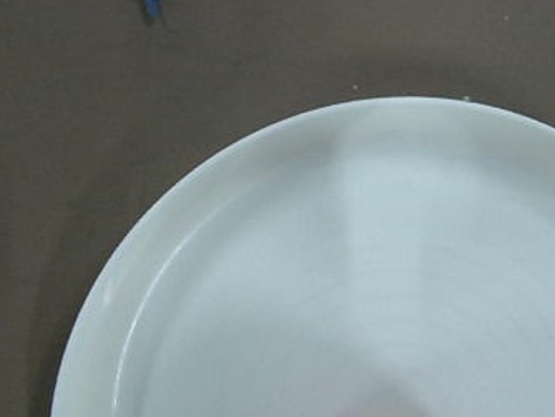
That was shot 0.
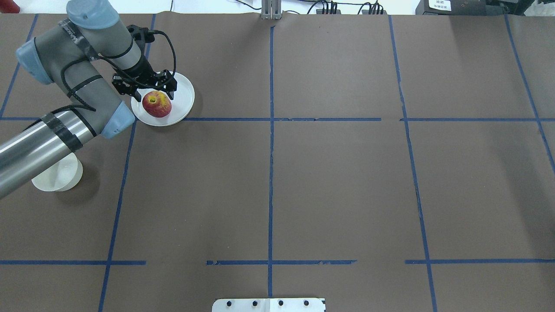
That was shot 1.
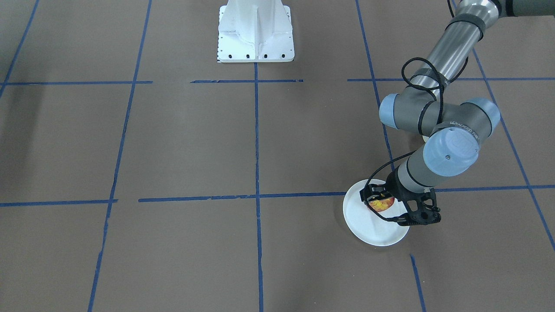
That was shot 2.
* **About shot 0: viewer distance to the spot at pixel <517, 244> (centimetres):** 20.4
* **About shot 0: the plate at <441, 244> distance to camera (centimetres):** 20.4
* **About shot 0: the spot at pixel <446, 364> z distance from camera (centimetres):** 20.8
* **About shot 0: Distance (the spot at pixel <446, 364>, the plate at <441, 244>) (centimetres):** 3.2
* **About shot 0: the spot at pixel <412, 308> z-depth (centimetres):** 20.7
